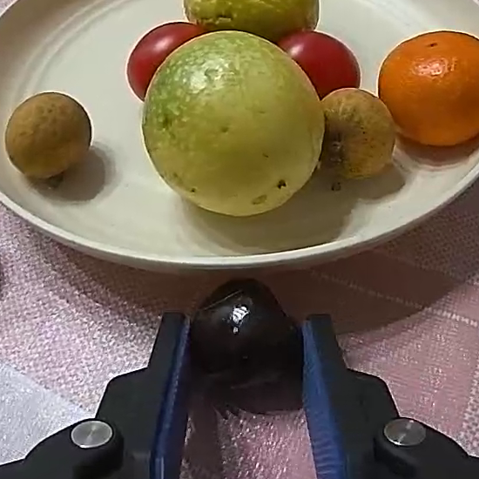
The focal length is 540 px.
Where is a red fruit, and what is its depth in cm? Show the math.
Pixel: (148, 42)
Edges: (129, 83), (185, 22)
Span in the image = √((185 − 129)² + (83 − 22)²) = 83 px
Real span ≈ 2.7 cm
Depth = focal length × real span / span in the image = 540 × 2.7 / 83 = 17.6 cm
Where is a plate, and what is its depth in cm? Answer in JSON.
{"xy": [70, 30], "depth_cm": 21.9}
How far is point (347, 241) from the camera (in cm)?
11.7
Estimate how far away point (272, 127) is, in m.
0.120
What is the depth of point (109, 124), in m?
0.183
